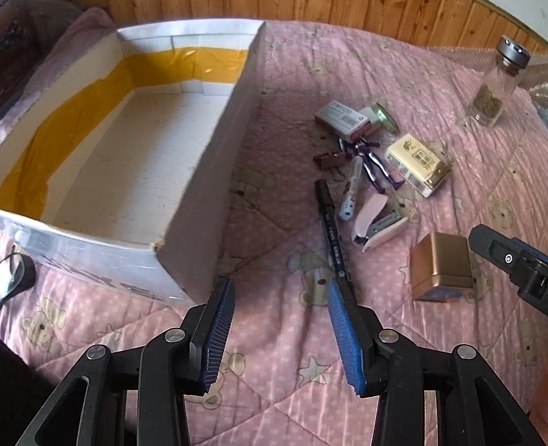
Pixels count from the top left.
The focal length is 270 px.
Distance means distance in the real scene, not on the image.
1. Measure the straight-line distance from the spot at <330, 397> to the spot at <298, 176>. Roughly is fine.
22 centimetres.
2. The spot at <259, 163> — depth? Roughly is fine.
30 centimetres.
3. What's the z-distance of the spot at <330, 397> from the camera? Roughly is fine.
18 centimetres.
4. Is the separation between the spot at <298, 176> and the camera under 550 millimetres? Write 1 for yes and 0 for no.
1
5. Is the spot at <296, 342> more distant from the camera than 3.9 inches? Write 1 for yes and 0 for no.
1
